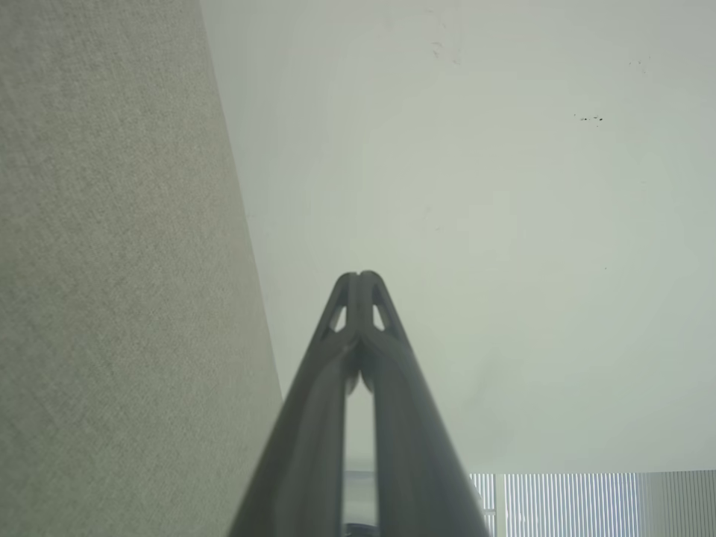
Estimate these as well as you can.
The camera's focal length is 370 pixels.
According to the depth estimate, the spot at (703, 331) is 758 millimeters from the camera.
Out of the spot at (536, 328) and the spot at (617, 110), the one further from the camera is the spot at (536, 328).
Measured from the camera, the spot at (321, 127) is 581 millimeters away.
